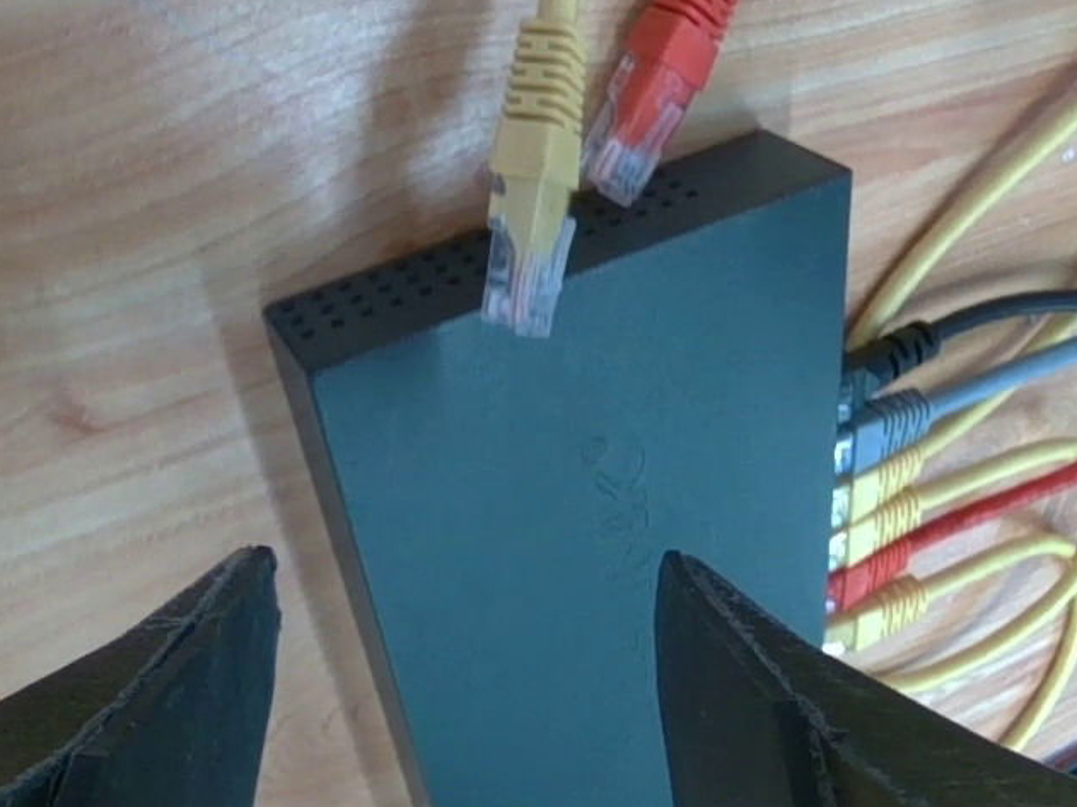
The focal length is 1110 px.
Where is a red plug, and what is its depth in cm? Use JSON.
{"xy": [669, 53], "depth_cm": 17.7}
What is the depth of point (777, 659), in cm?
10.5
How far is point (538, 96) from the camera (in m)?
0.156
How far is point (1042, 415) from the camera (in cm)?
29.7
